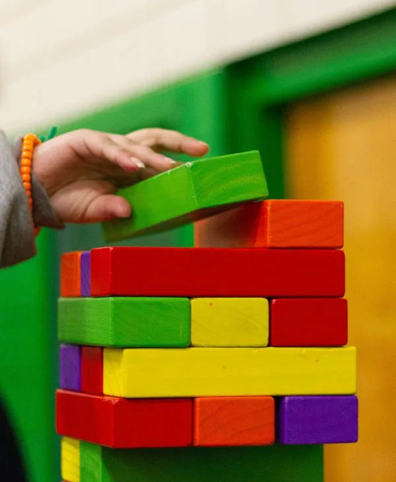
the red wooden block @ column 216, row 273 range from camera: 72.6 cm
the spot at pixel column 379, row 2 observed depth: 95.7 cm
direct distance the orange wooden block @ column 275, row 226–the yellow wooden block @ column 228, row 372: 8.8 cm
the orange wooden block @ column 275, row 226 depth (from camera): 72.9 cm
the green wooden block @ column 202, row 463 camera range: 73.6 cm
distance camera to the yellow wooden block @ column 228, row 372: 72.3 cm
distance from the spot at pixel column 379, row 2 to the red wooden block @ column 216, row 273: 32.9 cm
